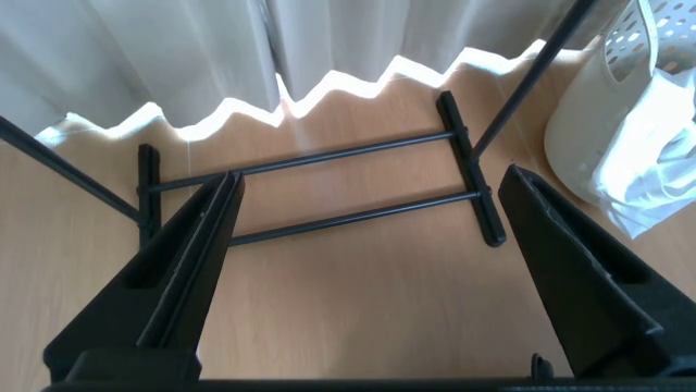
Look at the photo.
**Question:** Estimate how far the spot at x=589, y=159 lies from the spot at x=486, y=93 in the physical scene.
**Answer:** 0.326 metres

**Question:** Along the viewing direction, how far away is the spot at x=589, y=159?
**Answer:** 0.725 metres

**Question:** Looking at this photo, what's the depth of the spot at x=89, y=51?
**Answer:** 0.661 metres

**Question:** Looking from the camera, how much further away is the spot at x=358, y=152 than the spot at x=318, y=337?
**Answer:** 0.144 metres

